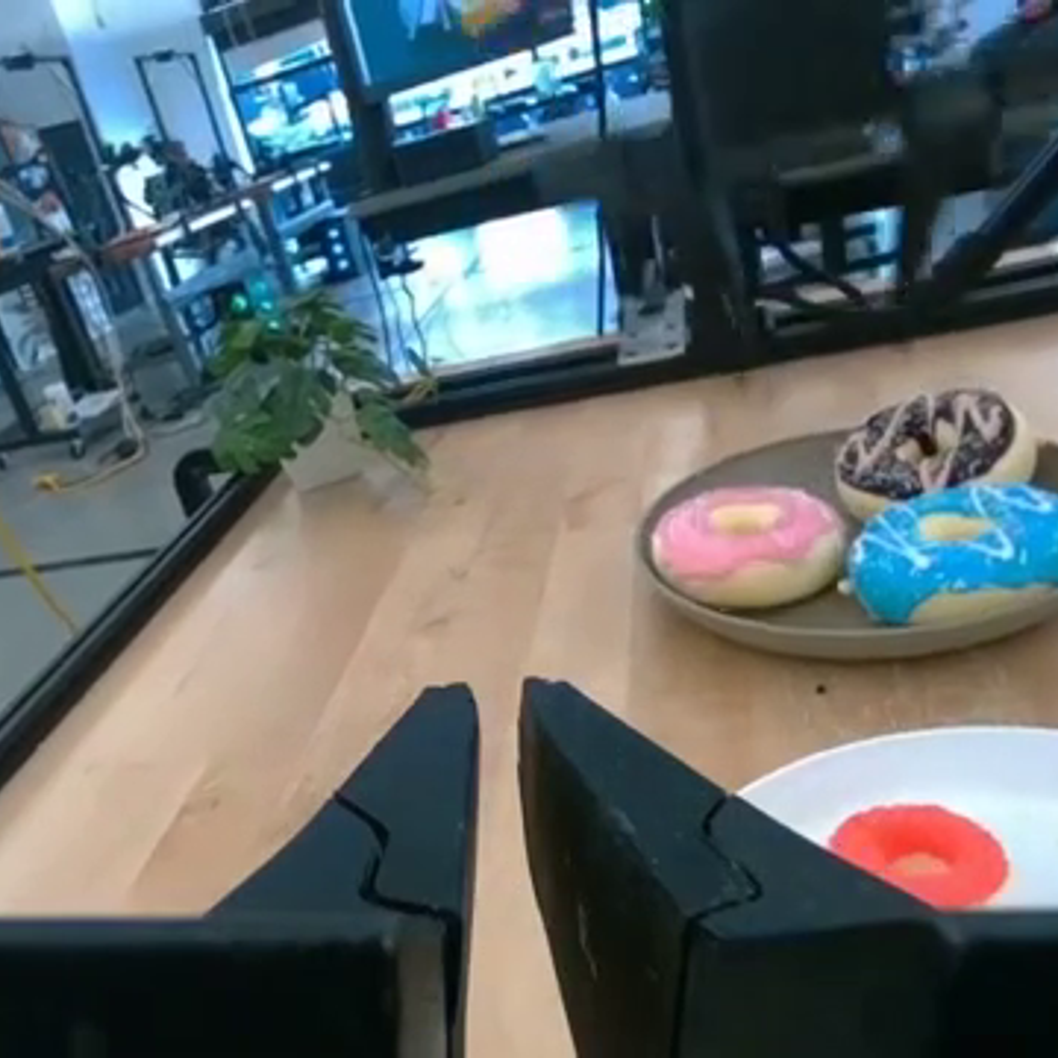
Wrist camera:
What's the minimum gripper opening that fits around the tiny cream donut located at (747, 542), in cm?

8.1 cm.

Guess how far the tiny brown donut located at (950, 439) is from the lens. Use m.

0.445 m.

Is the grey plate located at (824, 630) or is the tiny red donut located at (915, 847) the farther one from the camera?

The grey plate.

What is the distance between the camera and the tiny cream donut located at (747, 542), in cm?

41.6 cm.

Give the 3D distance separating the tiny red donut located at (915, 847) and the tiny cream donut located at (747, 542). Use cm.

17.3 cm.

